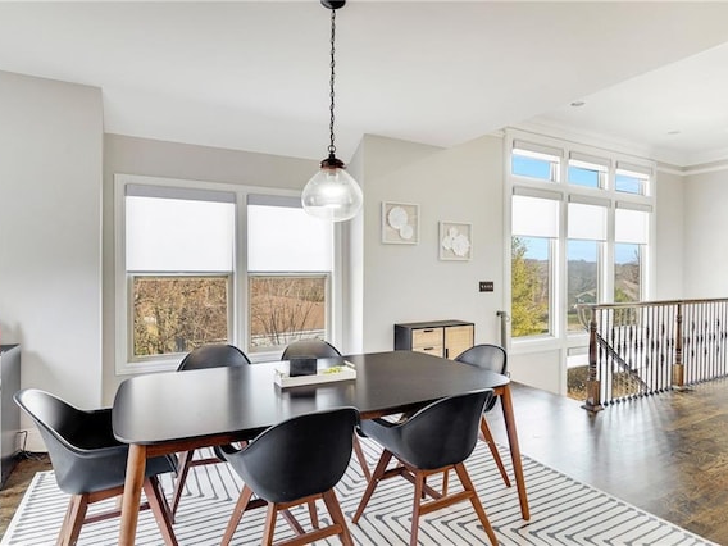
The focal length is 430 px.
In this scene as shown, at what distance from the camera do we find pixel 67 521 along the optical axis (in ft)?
6.20

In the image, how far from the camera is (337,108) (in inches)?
149

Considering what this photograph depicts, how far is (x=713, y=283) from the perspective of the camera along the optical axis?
22.9 ft

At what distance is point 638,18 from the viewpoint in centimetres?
246

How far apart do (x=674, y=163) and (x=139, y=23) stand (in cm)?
794

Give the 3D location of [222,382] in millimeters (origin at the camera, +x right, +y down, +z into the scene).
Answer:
(-761, 587, 2274)

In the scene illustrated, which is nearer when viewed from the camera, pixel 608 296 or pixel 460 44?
pixel 460 44

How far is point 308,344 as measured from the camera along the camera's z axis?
126 inches

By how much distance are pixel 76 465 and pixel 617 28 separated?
3539 millimetres

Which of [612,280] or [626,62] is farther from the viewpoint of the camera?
[612,280]

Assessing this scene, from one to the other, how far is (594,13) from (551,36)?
10.4 inches

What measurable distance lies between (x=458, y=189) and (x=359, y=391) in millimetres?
3533

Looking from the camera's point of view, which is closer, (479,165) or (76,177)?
(76,177)

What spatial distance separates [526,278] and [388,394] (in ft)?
13.8

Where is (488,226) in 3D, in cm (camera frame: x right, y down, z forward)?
(153, -57, 532)

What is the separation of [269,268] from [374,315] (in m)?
1.19

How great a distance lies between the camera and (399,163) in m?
4.66

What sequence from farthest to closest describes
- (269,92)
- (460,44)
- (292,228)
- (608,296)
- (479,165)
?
(608,296)
(479,165)
(292,228)
(269,92)
(460,44)

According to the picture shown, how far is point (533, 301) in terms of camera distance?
230 inches

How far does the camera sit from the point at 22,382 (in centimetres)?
300

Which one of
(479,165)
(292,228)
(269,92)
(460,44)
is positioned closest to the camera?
(460,44)

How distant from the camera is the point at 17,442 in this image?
3.00 metres

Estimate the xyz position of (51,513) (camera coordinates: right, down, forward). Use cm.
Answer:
(-176, 136, 236)
